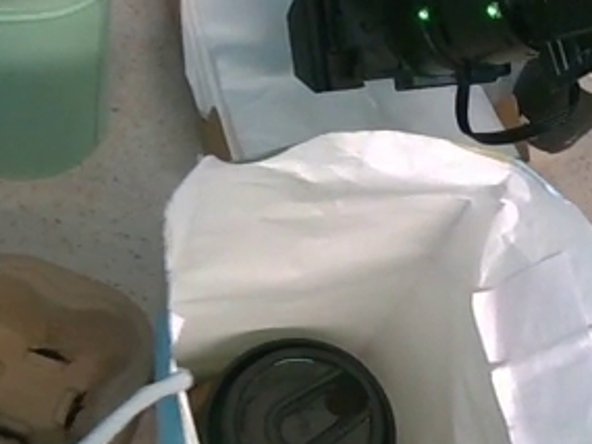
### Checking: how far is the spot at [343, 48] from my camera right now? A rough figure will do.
46 cm

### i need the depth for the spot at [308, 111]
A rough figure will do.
54 cm

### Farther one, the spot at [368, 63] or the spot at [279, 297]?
the spot at [368, 63]

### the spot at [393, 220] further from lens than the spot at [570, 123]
nope

